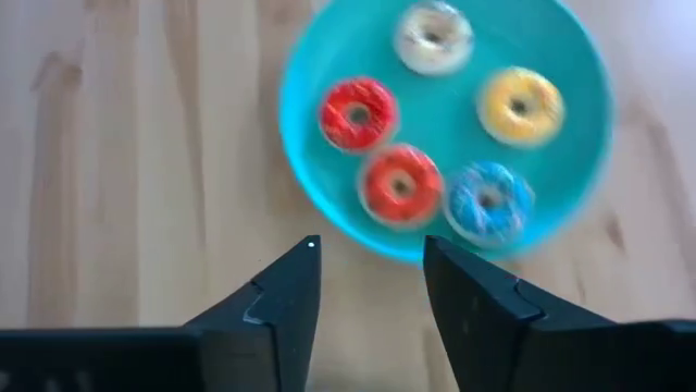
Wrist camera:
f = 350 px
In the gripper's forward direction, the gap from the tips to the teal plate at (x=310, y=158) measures 5 in.
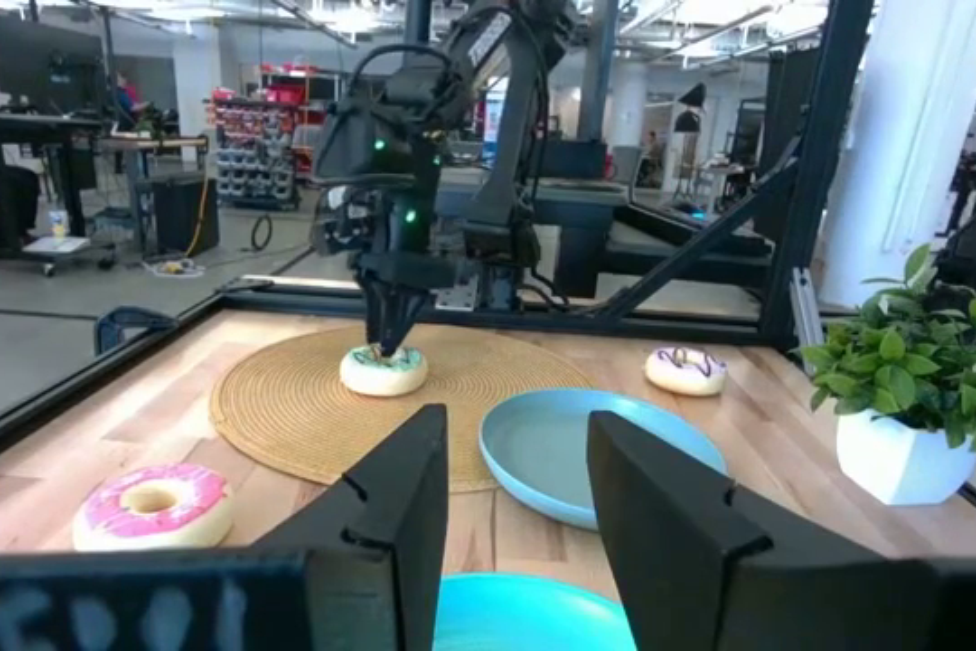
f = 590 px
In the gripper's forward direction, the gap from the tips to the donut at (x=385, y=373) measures 16 in.
